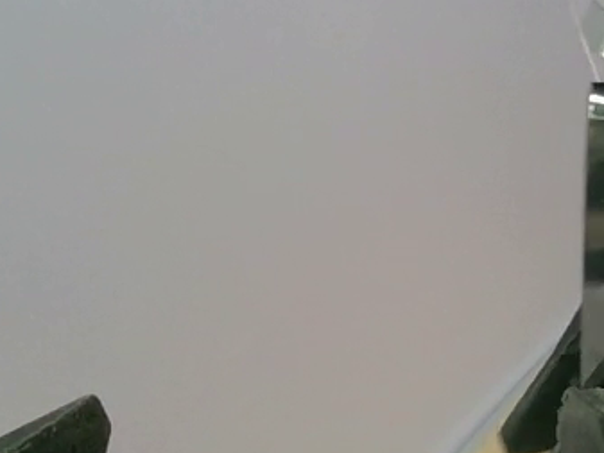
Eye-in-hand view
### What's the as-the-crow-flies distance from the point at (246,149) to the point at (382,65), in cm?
Measured point to point, the point at (246,149) and the point at (382,65) are 16.9 cm apart.

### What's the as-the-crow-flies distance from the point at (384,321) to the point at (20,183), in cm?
Measured point to point, the point at (384,321) and the point at (20,183) are 38.0 cm apart.

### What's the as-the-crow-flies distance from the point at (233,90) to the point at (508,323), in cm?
Measured point to point, the point at (233,90) and the point at (508,323) are 43.1 cm apart.

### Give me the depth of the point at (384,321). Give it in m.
From the lens, the point at (384,321) is about 0.810 m away.

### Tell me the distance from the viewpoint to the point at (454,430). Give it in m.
Looking through the camera, the point at (454,430) is about 0.874 m away.

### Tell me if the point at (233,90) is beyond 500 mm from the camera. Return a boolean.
true

